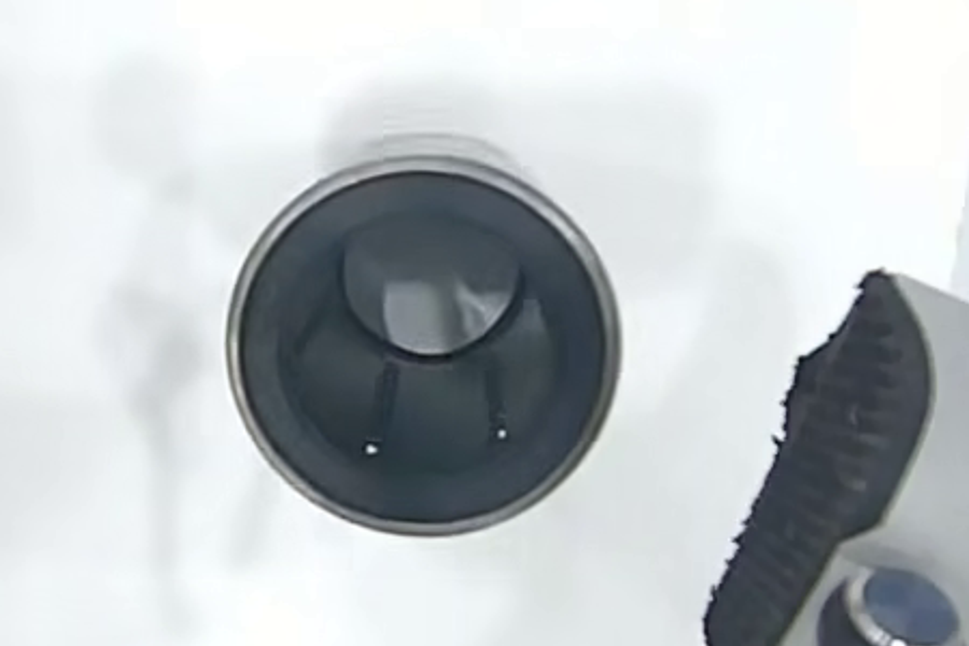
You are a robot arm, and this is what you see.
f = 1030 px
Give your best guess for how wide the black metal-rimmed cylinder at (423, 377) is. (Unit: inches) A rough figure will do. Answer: 2 in
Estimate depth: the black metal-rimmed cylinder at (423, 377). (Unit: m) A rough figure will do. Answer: 0.14 m
